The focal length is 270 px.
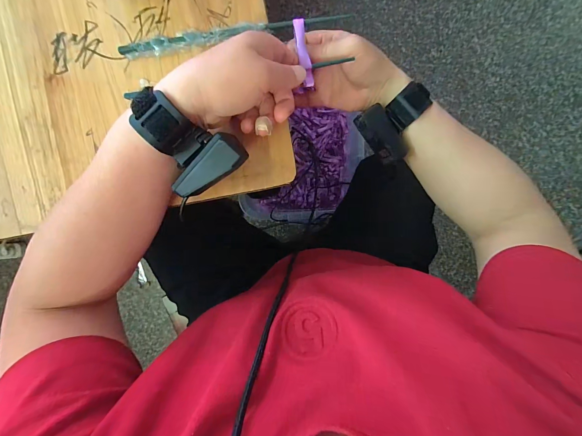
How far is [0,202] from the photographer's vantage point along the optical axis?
0.951ft

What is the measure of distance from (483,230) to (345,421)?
256 mm

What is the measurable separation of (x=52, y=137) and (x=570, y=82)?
154.5 centimetres

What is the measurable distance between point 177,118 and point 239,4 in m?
0.172

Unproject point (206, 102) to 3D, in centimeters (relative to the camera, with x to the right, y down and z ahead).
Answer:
(-6.6, -9.0, 21.5)

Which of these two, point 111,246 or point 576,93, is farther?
point 576,93

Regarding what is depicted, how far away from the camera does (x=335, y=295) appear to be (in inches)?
10.13

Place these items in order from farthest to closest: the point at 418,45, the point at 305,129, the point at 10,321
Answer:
the point at 418,45 → the point at 305,129 → the point at 10,321

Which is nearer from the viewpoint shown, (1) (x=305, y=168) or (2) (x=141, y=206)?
(2) (x=141, y=206)

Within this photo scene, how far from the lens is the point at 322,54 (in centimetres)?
29.8

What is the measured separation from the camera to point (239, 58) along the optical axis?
0.695 ft

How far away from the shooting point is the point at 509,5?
3.401ft

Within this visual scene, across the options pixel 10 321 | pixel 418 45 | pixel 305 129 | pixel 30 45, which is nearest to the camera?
pixel 10 321

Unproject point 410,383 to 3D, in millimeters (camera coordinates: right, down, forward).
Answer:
(78, 108, 179)

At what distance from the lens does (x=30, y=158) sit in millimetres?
288

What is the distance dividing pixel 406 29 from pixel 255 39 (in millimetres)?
1060

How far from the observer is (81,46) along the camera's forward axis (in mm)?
286

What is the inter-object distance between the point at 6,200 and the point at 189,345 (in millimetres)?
250

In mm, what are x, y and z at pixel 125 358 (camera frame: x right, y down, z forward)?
(-153, 130, 254)

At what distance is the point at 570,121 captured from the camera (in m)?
1.025

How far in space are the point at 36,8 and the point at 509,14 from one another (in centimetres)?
143.0

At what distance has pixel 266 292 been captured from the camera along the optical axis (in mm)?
299

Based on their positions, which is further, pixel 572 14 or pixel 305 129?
pixel 572 14
